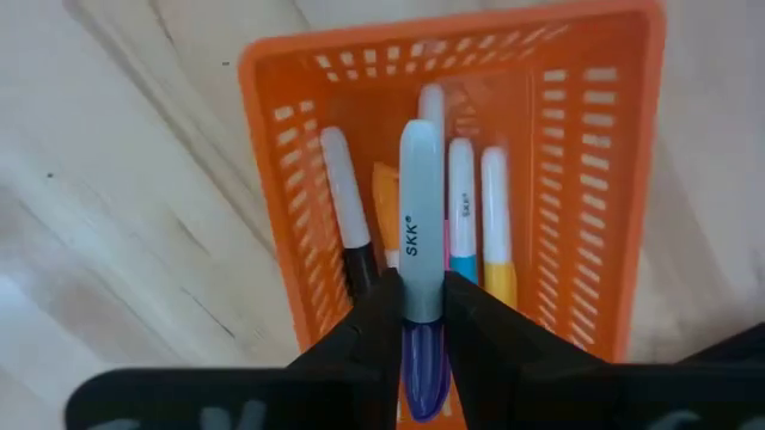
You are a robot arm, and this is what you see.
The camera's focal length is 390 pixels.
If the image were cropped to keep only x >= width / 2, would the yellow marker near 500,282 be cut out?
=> No
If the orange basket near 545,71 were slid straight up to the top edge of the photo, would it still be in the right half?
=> Yes
